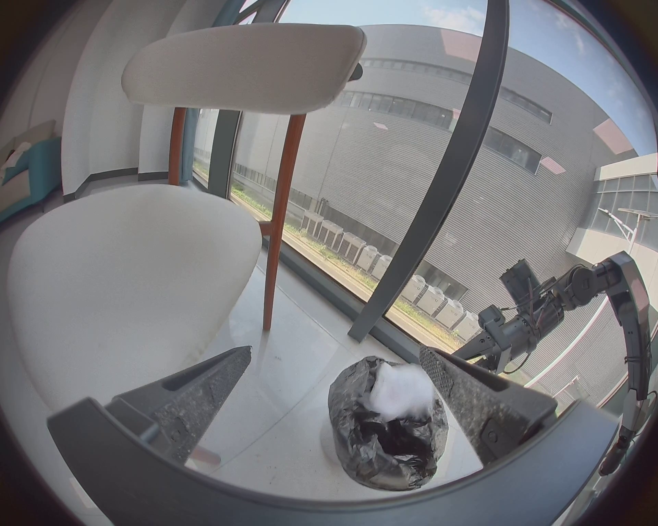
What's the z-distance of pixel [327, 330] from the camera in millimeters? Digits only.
633
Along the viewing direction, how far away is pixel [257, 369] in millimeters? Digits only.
436
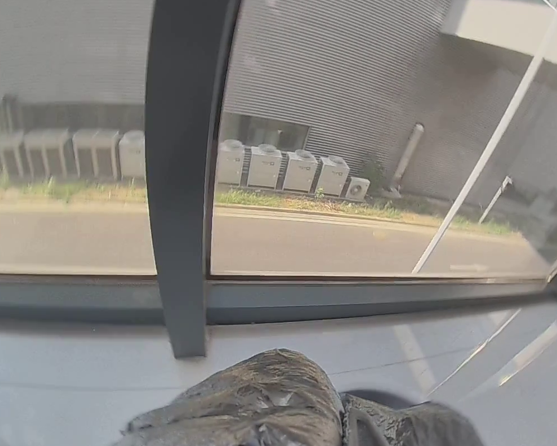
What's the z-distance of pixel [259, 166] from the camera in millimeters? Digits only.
488
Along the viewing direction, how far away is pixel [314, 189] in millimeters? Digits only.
532
